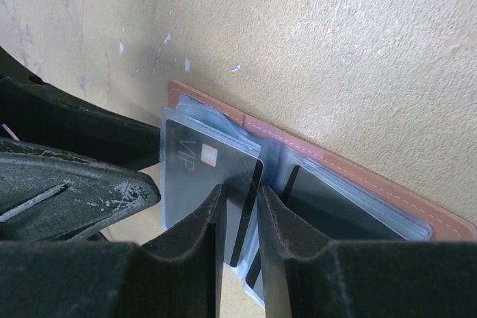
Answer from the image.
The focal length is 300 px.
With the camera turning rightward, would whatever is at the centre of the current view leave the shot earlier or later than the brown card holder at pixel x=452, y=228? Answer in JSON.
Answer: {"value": "earlier"}
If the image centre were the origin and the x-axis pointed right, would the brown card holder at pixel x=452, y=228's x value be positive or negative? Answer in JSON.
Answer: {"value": "positive"}
